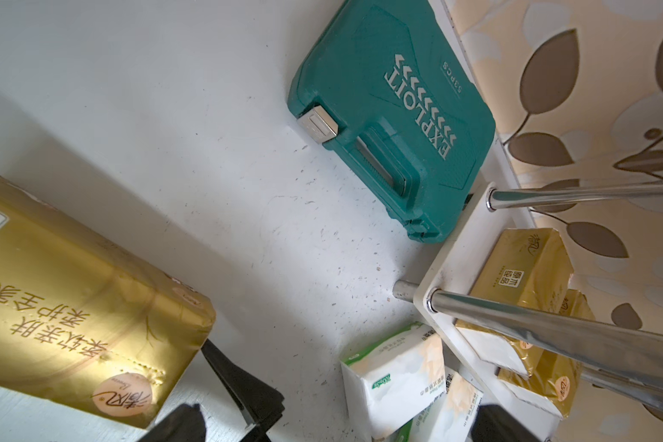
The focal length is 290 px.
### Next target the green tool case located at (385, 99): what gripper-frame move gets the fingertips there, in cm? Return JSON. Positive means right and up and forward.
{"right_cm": 4.7, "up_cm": 9.0, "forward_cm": 26.7}

